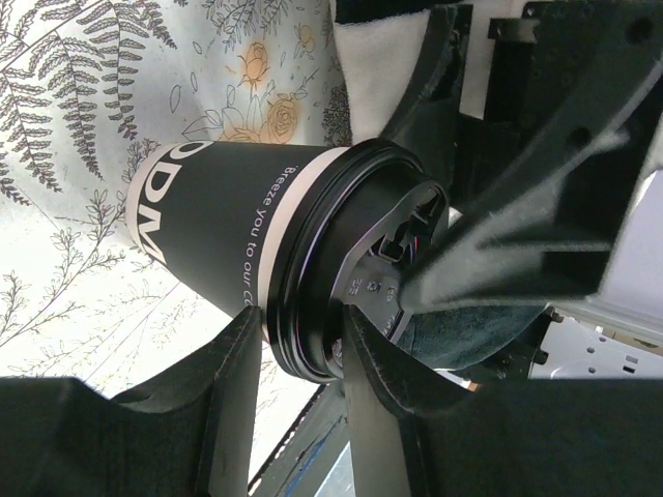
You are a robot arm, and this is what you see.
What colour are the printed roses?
Pale orange
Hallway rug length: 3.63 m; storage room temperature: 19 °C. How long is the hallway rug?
3.63 m
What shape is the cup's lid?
Round
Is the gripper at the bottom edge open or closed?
Partly open
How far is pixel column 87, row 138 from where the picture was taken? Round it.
about 17 centimeters
